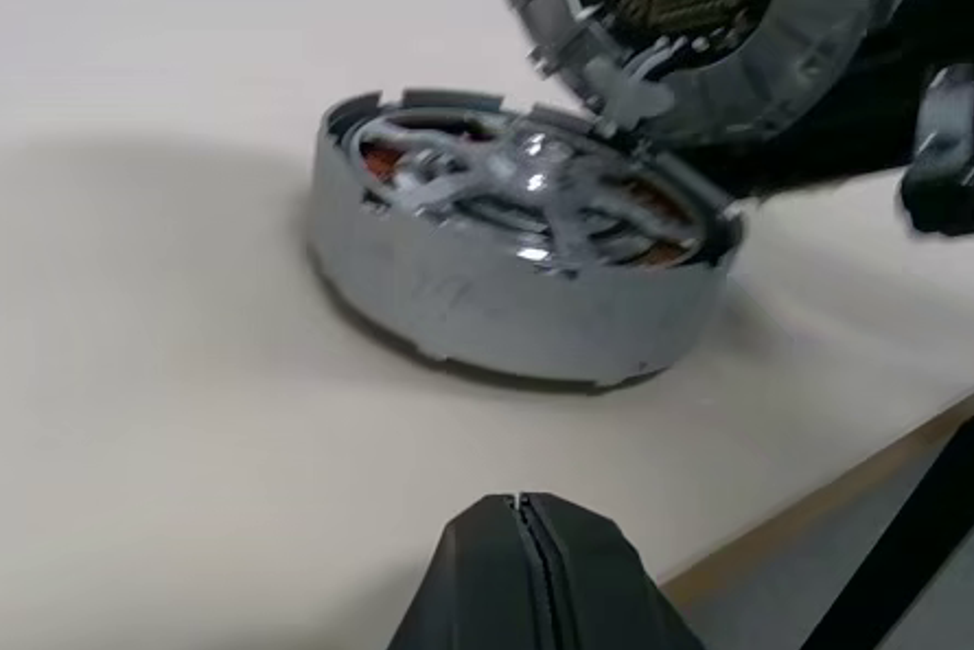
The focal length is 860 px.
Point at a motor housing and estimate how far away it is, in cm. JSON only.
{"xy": [491, 305], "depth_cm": 14.4}
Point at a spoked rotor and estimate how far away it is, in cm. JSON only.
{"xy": [535, 167], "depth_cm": 16.7}
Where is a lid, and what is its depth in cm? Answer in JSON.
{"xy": [688, 9], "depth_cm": 14.5}
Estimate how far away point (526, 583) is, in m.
0.074
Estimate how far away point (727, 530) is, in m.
0.145
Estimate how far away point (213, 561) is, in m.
0.116
